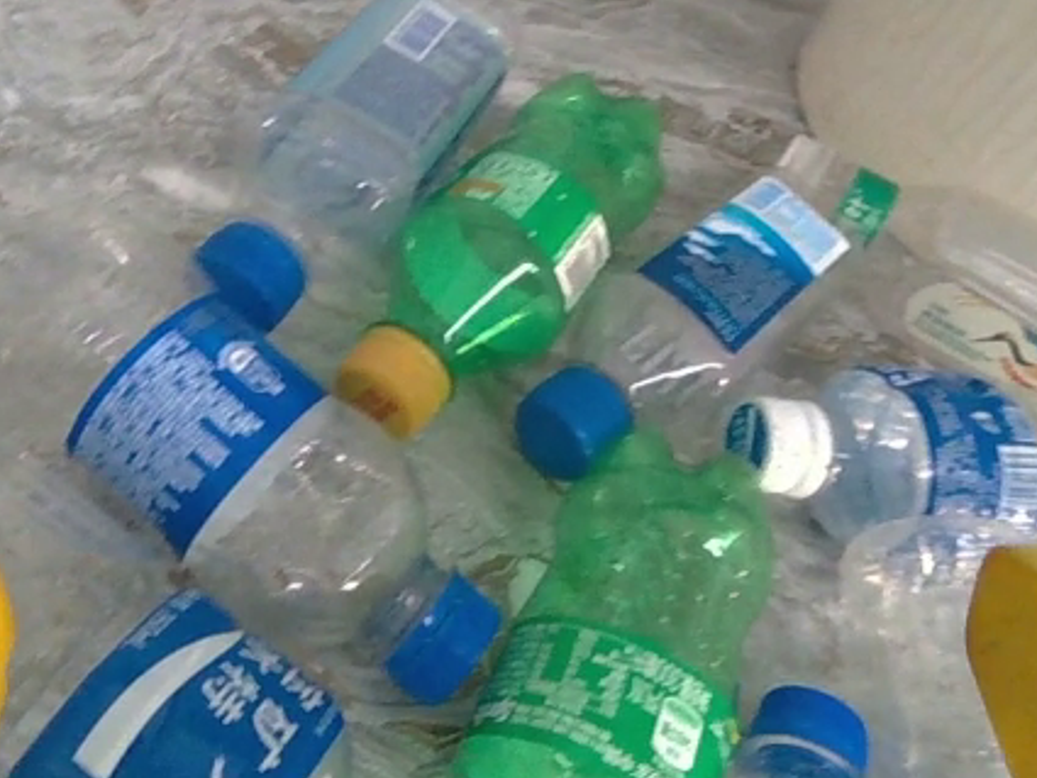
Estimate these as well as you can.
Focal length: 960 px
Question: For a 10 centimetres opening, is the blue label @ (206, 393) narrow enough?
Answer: Yes.

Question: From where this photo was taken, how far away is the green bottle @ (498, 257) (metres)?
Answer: 0.286 metres.

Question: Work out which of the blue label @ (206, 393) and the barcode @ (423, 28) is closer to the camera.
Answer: The blue label.

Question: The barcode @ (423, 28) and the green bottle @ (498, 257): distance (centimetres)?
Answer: 9.9 centimetres.

